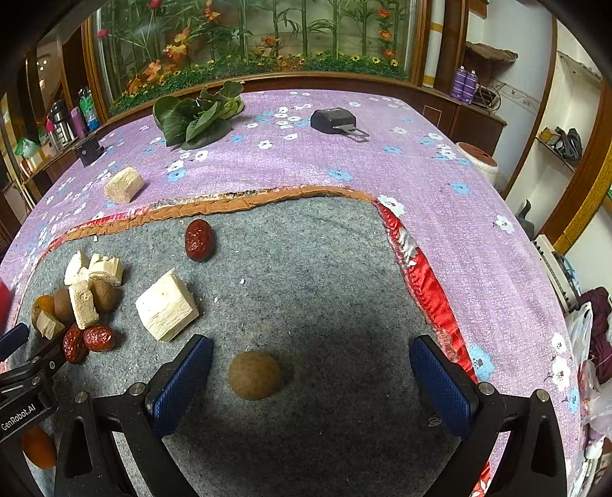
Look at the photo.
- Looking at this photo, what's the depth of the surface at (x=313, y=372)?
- Around 10.4 cm.
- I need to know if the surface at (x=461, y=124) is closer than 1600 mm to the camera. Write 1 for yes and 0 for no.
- 1
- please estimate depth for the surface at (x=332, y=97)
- Roughly 39.5 cm.
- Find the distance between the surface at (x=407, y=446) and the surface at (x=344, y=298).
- I get 8.5 cm.
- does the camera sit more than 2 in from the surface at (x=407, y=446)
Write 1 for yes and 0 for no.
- 1
